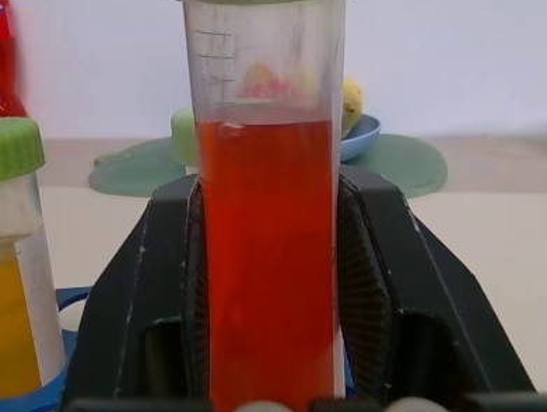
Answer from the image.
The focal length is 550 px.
How far do you reckon the red test tube @ (266, 226) is from the point at (467, 280)? Answer: 1.2 inches.
Is the point at (377, 76) further back in the scene than the red test tube @ (266, 226)? Answer: Yes.
Give the depth of the point at (294, 316) relative to the camera. Answer: 3.7 inches.
